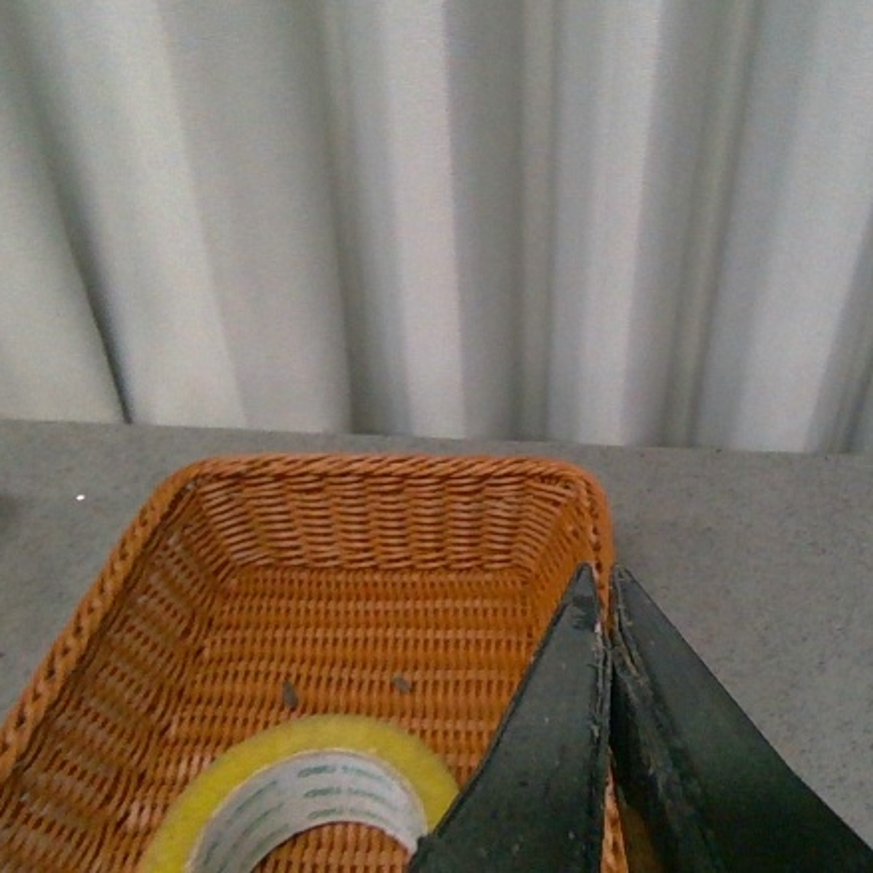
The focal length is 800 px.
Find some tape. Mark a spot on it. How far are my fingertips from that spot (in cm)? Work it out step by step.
Where the fingertips would meet: at (578, 583), depth ~ 10.0 cm
Tape: at (309, 804), depth ~ 31.6 cm
Forward = object depth - fingertip depth = 31.6 - 10.0 = 21.6 cm
Right of the fingertips ~ -9.1 cm
Down from the fingertips ~ 13.8 cm
Distance = sqrt(forward**2 + right**2 + down**2) = sqrt(21.6**2 + (-9.1)**2 + 13.8**2) = 27.2 cm
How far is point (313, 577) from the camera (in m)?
0.450
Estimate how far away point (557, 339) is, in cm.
57.9
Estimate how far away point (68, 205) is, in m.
0.534
